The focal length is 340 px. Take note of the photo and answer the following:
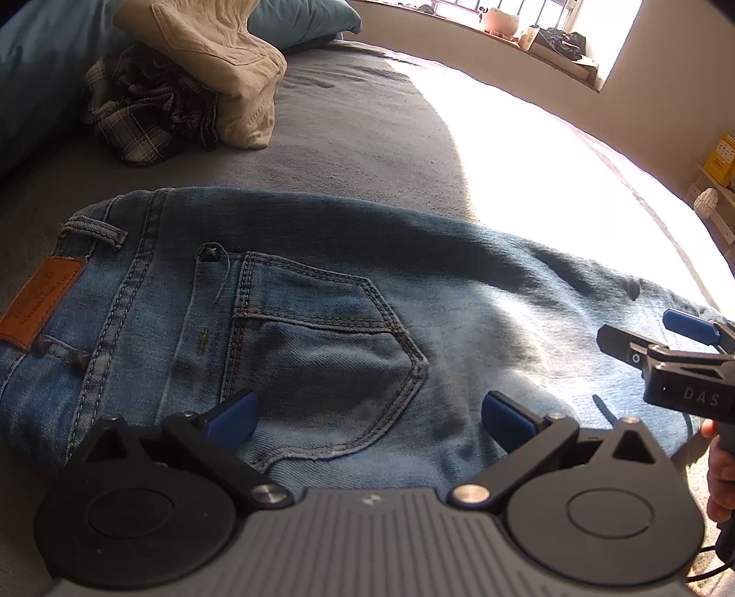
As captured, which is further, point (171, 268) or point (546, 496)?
point (171, 268)

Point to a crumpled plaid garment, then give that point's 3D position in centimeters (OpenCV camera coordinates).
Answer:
(138, 109), at (-20.5, -18.1, 21.0)

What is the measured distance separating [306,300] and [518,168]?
331 millimetres

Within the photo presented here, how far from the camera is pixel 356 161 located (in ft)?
0.928

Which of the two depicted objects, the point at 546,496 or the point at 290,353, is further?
the point at 290,353

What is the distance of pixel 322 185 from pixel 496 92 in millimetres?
643

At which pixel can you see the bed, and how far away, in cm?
(358,151), 29.5 cm

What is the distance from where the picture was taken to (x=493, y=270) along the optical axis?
21.1 centimetres

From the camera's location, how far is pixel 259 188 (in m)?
0.237

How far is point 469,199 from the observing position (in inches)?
11.10

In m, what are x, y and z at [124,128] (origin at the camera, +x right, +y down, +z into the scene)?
(-0.212, -0.160, 0.205)

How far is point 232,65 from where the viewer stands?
0.725 ft

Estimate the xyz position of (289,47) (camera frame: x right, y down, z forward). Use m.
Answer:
(-0.148, -0.483, 0.468)

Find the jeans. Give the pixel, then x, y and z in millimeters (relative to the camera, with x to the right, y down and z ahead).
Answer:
(322,312), at (-24, -1, 165)

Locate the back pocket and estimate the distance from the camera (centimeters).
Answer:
[322,349], 15.3 centimeters

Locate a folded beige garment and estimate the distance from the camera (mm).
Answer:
[220, 59], 211 mm

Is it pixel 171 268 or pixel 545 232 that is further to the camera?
pixel 545 232

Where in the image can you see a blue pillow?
(303, 18)

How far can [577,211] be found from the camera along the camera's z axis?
335 mm

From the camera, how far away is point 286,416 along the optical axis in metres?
0.135

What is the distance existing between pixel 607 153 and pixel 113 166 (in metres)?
0.941

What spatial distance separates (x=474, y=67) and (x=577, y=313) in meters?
1.396

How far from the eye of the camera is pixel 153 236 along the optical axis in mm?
158
